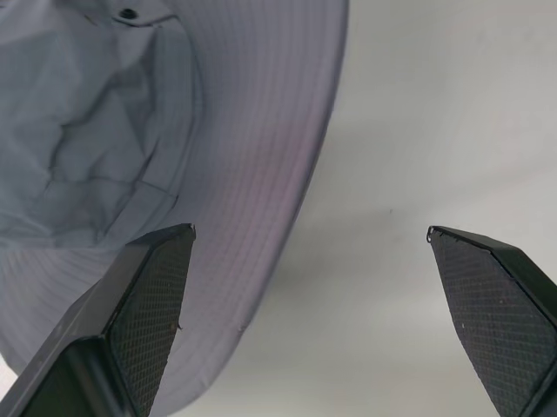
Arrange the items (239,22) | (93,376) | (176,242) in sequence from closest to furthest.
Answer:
(93,376)
(176,242)
(239,22)

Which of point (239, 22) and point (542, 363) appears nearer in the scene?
point (542, 363)

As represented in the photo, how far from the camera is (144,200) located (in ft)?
0.614

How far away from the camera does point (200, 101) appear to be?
18.1 cm

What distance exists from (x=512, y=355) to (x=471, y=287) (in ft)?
0.058

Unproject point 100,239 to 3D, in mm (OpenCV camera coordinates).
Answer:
(-96, 16, 185)

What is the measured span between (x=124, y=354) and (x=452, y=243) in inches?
3.21

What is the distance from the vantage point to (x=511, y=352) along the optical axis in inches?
2.69

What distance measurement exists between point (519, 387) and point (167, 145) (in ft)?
0.564

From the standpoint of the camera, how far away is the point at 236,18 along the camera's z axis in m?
0.155

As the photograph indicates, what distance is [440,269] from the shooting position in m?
0.098

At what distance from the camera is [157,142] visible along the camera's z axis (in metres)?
0.179

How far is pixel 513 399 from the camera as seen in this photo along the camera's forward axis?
6.7cm

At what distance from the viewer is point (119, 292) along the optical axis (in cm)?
6.3

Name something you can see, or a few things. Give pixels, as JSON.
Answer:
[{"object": "brim", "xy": [252, 201]}]

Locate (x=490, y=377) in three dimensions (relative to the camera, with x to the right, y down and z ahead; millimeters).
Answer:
(47, 37, 75)

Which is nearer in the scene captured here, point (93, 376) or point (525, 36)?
point (93, 376)

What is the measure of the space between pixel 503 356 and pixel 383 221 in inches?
4.04
